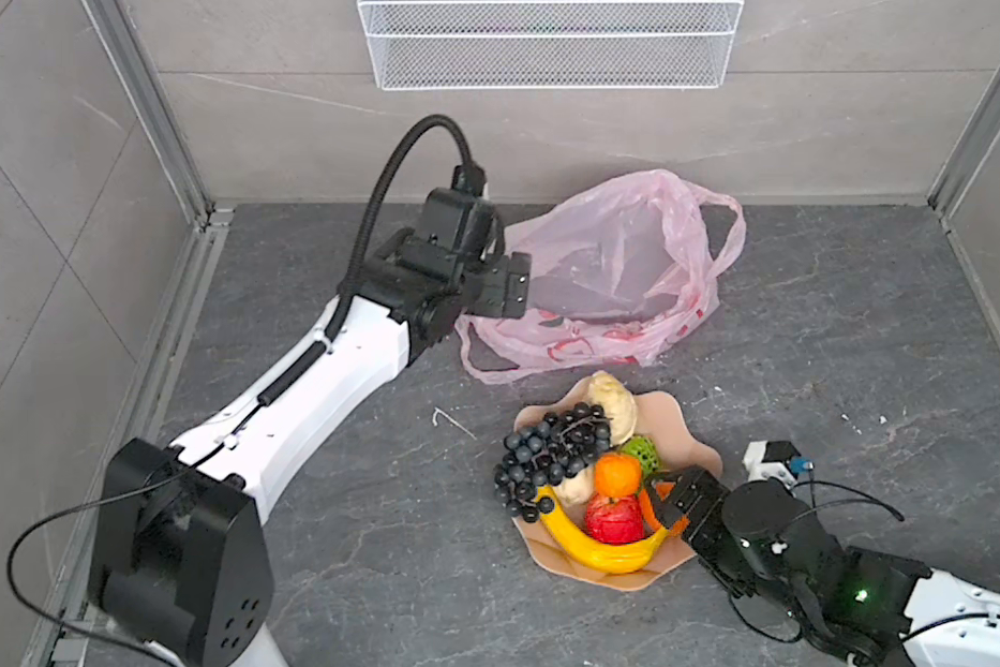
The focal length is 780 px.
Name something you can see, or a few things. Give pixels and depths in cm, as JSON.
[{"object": "red fake strawberry", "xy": [612, 518], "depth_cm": 83.2}]
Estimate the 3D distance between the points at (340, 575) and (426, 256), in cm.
43.1
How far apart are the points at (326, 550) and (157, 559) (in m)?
0.438
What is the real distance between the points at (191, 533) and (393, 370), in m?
0.191
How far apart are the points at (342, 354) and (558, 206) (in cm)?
50.8
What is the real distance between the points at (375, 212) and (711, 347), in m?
0.600
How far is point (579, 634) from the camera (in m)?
0.826
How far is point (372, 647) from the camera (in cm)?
82.0
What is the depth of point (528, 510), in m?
0.841
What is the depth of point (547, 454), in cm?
86.0
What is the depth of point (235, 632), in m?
0.480
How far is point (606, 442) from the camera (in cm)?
84.8
